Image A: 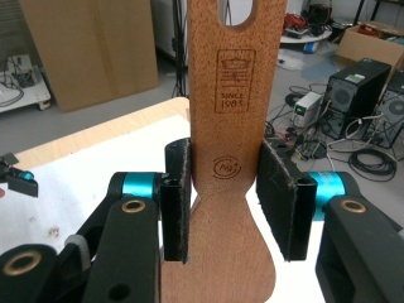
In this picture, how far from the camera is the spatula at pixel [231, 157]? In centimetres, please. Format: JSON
{"result_cm": 9.8}

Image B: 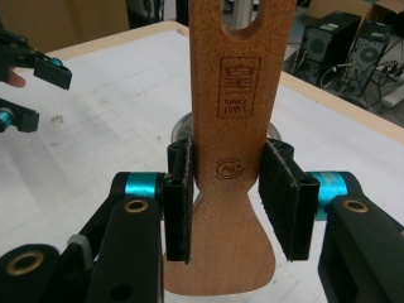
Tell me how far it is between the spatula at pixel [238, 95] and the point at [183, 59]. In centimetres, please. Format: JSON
{"result_cm": 48.5}

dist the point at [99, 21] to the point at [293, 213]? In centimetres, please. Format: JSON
{"result_cm": 210.4}

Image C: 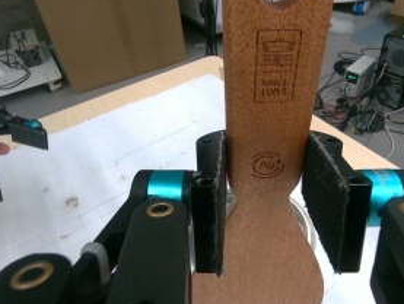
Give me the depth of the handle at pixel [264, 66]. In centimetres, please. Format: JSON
{"result_cm": 8.2}

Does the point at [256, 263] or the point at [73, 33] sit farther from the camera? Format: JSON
{"result": "point at [73, 33]"}

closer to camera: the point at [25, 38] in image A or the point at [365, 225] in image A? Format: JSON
{"result": "point at [365, 225] in image A"}

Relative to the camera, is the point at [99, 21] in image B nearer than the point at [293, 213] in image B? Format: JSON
{"result": false}

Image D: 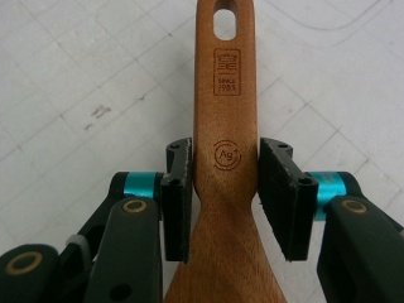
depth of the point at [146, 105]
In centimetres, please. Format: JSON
{"result_cm": 13.7}

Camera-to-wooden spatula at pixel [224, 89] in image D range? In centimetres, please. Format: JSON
{"result_cm": 9.3}

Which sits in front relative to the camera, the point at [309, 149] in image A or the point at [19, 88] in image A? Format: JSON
{"result": "point at [309, 149] in image A"}

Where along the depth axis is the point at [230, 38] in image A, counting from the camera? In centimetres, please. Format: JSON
{"result_cm": 7.8}

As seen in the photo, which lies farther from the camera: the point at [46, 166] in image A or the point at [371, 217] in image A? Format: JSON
{"result": "point at [46, 166] in image A"}

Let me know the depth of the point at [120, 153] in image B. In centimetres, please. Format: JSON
{"result_cm": 34.9}

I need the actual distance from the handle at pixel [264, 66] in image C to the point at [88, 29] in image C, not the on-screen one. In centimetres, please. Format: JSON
{"result_cm": 197.8}

